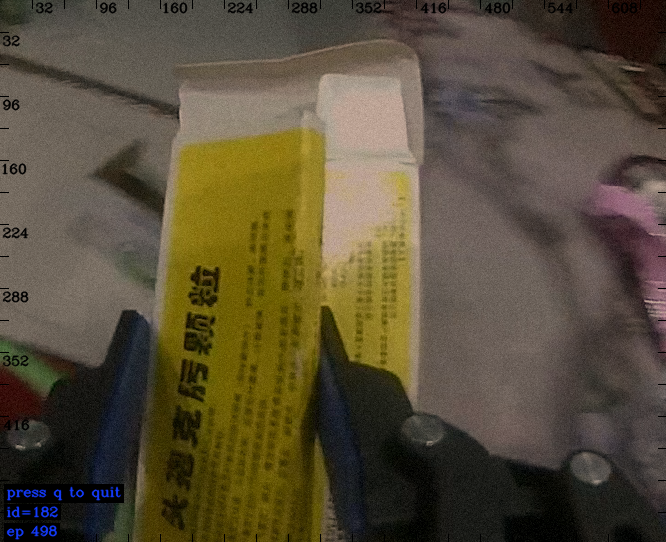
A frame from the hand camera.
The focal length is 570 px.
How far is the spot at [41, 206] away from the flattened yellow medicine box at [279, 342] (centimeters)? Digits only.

124.3

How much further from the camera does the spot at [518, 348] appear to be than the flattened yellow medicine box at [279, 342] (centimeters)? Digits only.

22.9

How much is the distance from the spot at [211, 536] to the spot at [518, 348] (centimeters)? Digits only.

26.7

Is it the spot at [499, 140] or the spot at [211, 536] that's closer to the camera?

spot at [211, 536]

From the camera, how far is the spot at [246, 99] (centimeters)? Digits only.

13.0

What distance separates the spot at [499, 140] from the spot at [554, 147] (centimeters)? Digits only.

7.0

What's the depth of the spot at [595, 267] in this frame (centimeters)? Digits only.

41.1

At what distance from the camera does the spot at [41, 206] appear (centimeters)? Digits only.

115.7

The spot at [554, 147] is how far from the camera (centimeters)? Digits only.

50.8

